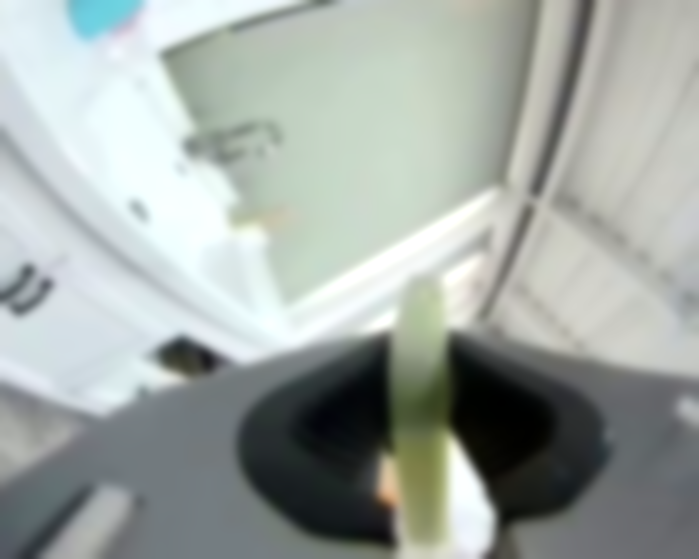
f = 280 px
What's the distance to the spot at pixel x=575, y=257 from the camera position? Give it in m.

2.06

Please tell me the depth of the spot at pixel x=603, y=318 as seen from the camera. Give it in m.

2.13

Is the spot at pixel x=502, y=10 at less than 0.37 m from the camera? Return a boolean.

false

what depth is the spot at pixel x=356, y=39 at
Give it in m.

0.74

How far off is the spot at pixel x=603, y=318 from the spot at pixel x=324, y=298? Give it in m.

2.61

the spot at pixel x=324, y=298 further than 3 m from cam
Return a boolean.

false

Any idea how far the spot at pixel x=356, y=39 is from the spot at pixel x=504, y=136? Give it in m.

1.31

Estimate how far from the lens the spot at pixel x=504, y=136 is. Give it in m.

1.51

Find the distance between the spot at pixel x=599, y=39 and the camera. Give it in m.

0.68

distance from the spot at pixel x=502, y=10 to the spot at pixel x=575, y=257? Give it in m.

2.19

